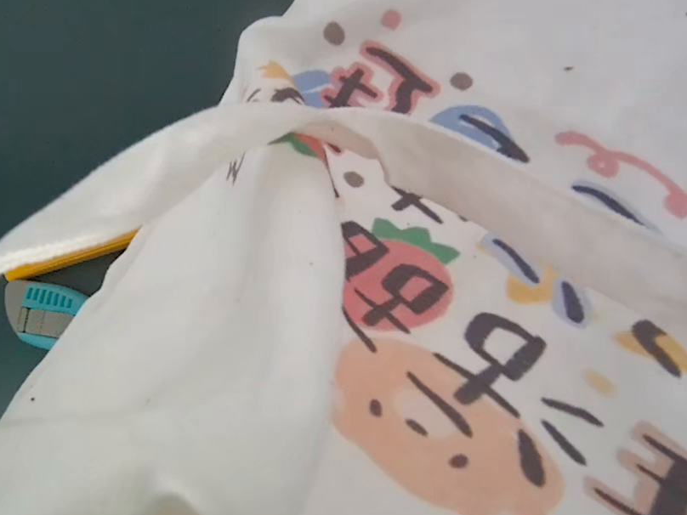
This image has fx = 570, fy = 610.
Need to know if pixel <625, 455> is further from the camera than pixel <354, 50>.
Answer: No.
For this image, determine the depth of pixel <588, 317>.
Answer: Approximately 9.4 inches.
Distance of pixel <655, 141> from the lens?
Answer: Approximately 9.8 inches.
